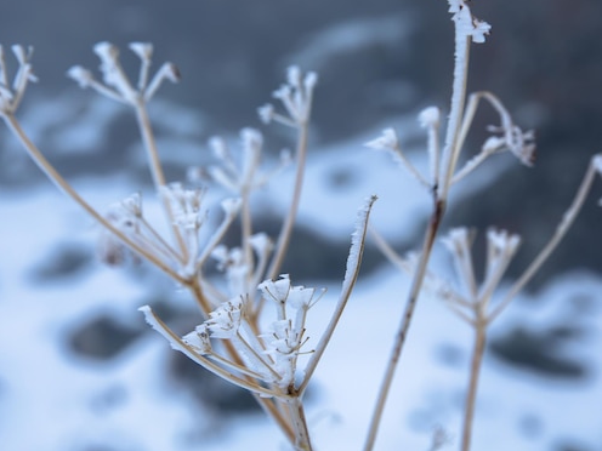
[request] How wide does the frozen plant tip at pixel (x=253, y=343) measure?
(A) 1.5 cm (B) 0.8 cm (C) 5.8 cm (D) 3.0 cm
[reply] (D) 3.0 cm
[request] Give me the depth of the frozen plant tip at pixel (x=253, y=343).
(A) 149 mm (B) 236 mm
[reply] (B) 236 mm
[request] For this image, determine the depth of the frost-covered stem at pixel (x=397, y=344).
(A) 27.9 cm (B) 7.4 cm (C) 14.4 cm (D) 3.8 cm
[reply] (A) 27.9 cm
